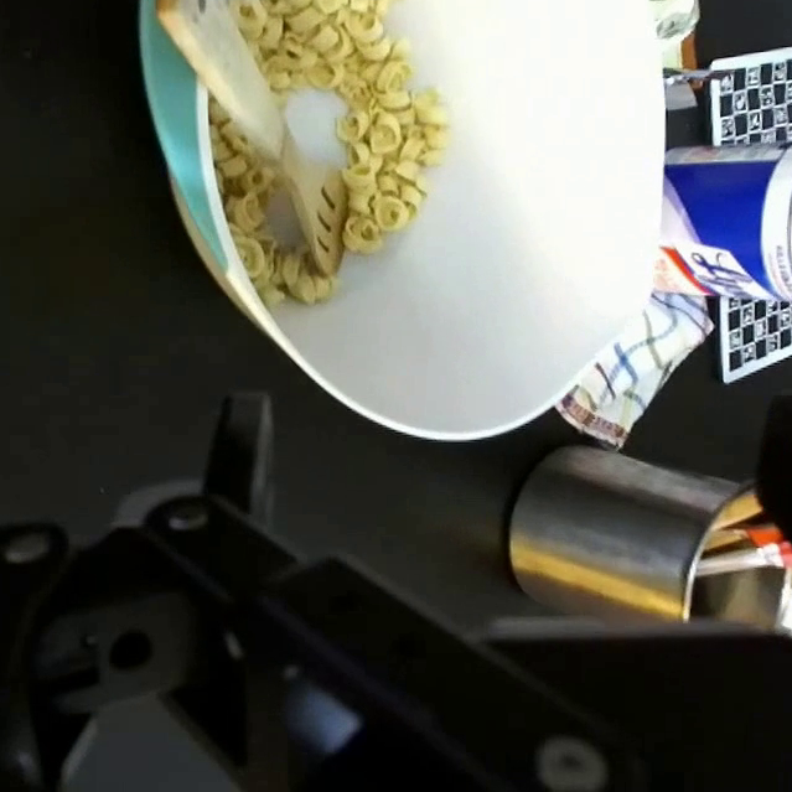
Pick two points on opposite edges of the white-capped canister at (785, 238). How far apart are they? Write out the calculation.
Real size ≈ 9.8 cm
Opposite edges: (783, 300), (790, 145)
Size in the image = √((790 − 783)² + (300 − 145)²) = 155 px
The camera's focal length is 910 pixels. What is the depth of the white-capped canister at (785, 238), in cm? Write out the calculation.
Distance from the camera = focal length × real size ÷ size in the image = 910 × 9.8 ÷ 155 = 57.5 cm
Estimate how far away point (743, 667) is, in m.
0.091
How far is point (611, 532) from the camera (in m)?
0.614
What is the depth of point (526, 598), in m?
0.710
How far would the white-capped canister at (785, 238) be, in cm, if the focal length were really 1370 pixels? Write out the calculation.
Distance from the camera = focal length × real size ÷ size in the image = 1370 × 9.8 ÷ 155 = 86.6 cm
